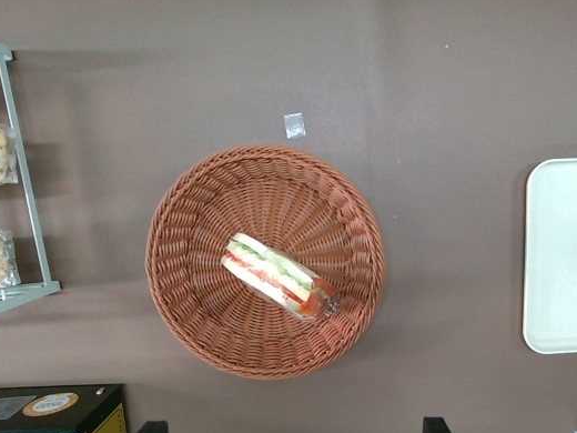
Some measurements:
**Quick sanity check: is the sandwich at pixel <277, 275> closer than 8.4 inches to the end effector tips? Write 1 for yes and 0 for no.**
0

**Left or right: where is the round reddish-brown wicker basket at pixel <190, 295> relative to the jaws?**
left

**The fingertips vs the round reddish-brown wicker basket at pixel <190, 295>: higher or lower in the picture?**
lower

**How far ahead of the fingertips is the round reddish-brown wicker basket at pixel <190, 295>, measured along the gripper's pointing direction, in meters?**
0.41

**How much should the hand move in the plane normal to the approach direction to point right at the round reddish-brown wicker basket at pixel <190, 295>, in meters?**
0.17 left; 0.05 down

